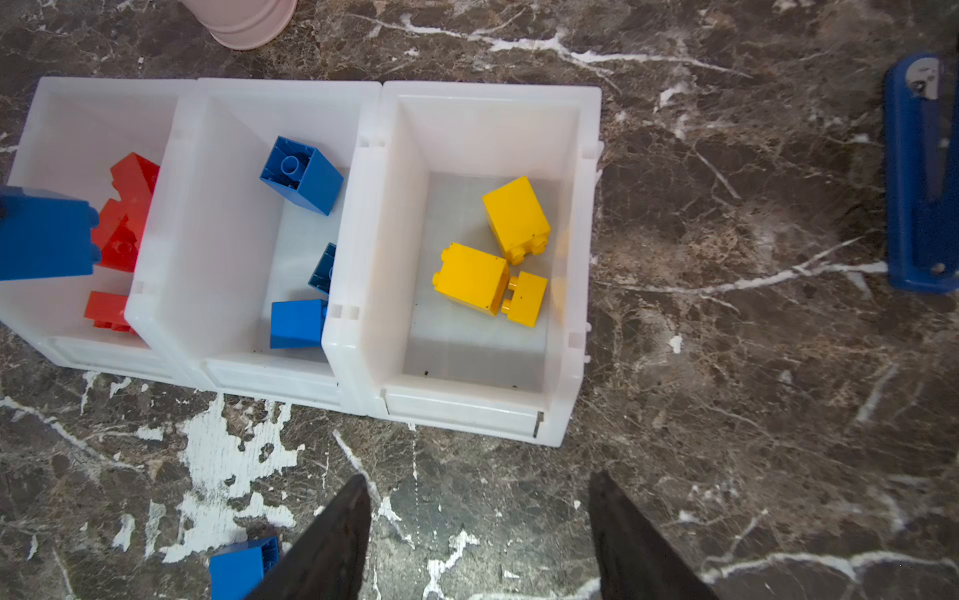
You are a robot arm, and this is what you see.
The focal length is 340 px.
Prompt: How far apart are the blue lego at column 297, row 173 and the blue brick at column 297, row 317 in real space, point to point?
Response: 0.094 metres.

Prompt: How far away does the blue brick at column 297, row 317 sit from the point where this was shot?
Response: 0.241 metres.

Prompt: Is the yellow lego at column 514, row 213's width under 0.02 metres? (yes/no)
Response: No.

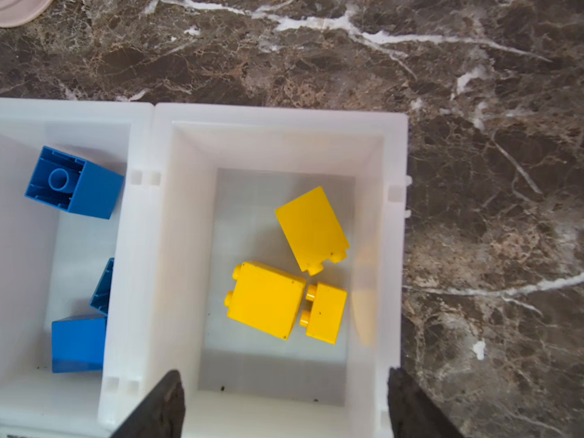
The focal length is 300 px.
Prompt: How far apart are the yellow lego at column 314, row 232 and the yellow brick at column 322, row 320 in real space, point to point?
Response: 0.053 metres.

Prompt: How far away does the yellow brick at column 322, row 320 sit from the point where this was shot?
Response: 0.188 metres.

